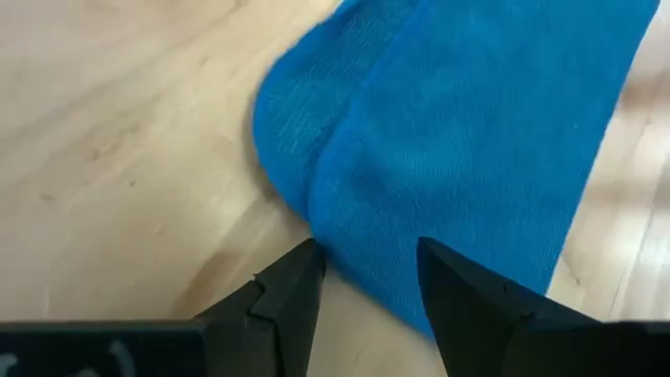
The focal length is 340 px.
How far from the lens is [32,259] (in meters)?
0.07

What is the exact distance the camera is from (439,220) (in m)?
0.13

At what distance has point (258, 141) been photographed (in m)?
0.10

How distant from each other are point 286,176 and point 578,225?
0.16 metres

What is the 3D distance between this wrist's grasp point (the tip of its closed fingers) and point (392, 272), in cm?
1.4

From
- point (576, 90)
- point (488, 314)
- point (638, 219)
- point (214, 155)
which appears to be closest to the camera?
point (488, 314)

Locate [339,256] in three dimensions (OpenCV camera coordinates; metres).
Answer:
(0.001, 0.020, 0.108)

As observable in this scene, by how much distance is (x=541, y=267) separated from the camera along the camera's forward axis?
15.3 cm

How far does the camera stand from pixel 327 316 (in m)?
0.10

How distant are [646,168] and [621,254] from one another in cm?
6.6

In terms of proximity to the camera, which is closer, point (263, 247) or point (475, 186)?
point (263, 247)

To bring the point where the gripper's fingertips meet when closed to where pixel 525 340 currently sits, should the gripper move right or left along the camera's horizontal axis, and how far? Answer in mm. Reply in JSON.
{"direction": "right", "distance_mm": 20}

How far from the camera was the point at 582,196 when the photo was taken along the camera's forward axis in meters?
0.18

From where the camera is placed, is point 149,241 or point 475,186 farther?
point 475,186

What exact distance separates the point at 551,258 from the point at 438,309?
0.10 m

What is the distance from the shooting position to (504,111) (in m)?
0.14

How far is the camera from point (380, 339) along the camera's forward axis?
0.373ft

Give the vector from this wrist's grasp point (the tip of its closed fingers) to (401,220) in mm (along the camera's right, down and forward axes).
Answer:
(12, -9, 9)

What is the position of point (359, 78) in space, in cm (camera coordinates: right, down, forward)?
(0.7, -3.9, 11.5)

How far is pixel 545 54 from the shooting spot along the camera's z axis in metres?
0.16

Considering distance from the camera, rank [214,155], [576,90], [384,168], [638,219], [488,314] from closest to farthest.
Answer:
[488,314], [214,155], [384,168], [576,90], [638,219]

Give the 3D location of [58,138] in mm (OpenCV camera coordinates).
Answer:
(-59, -11, 71)

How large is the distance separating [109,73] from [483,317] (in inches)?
3.74

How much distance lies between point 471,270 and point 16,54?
4.21 inches

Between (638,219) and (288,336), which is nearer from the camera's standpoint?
(288,336)

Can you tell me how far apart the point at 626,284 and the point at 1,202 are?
28.4cm

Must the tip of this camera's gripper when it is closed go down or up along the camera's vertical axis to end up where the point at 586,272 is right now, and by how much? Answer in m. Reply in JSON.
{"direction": "down", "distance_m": 0.025}
